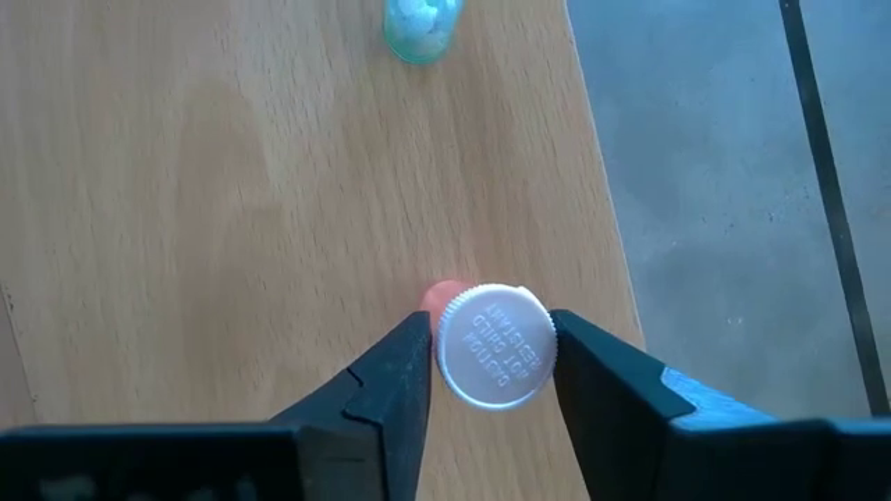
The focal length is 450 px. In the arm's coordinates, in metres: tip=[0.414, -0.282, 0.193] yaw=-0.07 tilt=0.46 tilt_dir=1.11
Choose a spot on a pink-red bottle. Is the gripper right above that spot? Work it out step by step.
Pink-red bottle: pixel (490, 341)
Spot straight below the gripper: (498, 328)
Gap right in the picture: about -0.006 m
Gap up in the picture: about -0.001 m
Picture right, in the arm's axes = (cos(yaw), sin(yaw)) = (cos(-0.07), sin(-0.07)) = (0.998, -0.070)
Picture up, in the arm's axes = (-sin(yaw), cos(yaw)) = (0.070, 0.998)
Move = gap right * picture right + gap up * picture up = -0.006 * (0.998, -0.070) + (-0.001) * (0.070, 0.998) = (-0.006, -0.001) m
Target = tip + move = (0.414, -0.282) + (-0.006, -0.001) = (0.408, -0.283) m
Length of the move = sqrt((-0.006)^2 + (-0.001)^2) = 0.006 m
Lined up (within 0.02 m)? 0.006 < 0.02, so yes
